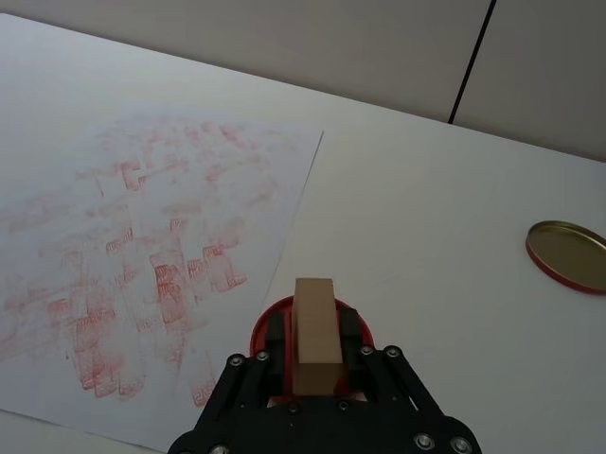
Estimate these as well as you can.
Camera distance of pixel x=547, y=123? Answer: Around 378 mm.
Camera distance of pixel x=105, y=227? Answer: Around 244 mm.
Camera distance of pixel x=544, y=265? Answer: Around 244 mm.
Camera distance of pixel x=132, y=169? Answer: Around 290 mm.
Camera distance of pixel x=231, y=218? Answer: Around 261 mm.
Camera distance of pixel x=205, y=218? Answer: Around 259 mm.
